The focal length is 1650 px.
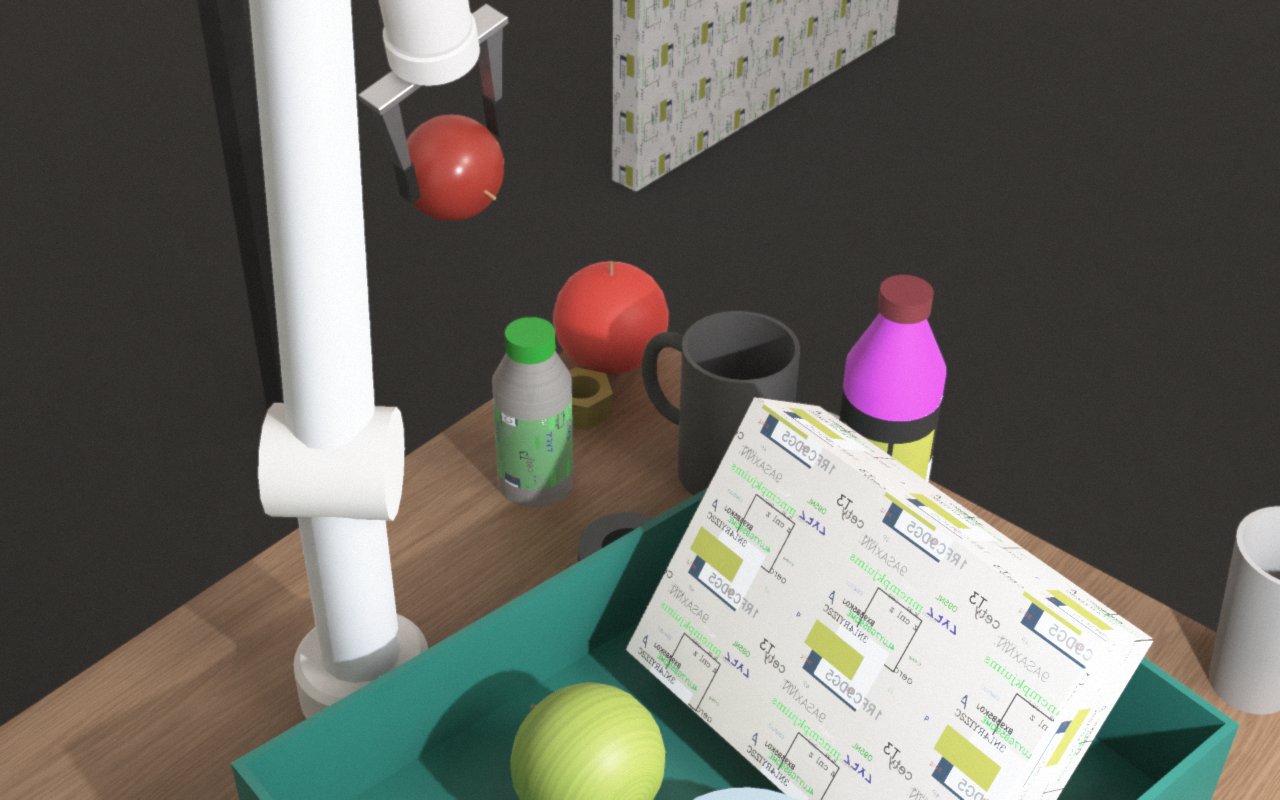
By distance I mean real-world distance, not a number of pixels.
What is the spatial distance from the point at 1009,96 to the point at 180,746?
2.53 m

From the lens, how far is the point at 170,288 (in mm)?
2605

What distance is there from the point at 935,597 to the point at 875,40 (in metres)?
2.61

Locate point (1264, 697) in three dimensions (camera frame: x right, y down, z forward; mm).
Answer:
(347, 165, 915)

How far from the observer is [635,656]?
35.63 inches

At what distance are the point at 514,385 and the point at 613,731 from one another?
260 millimetres

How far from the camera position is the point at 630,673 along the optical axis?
3.084 ft

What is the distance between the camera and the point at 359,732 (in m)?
0.85

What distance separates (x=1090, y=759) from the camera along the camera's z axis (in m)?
0.90

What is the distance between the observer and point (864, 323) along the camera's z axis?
255.7 cm

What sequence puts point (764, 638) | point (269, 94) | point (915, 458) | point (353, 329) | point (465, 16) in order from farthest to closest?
point (465, 16), point (915, 458), point (764, 638), point (353, 329), point (269, 94)

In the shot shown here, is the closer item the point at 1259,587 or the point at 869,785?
the point at 869,785

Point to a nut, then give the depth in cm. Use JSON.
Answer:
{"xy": [590, 398], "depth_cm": 110.3}

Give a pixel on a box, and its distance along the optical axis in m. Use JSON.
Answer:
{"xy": [876, 628], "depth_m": 0.810}

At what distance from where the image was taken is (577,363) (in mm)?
1139

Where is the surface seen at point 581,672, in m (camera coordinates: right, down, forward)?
(-0.033, 0.156, 0.940)

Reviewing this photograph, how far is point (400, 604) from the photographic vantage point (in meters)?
0.98

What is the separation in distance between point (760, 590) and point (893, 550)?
82 mm

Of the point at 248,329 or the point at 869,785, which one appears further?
the point at 248,329
